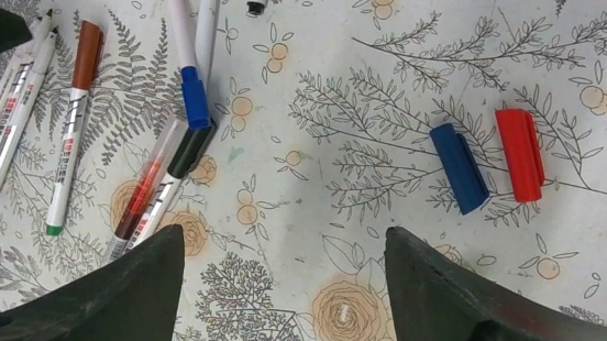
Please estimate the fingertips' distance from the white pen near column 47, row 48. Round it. My estimate: 25 centimeters.
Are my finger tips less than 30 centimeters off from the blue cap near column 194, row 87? Yep.
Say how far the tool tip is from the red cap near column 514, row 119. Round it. 12 centimeters in a straight line.
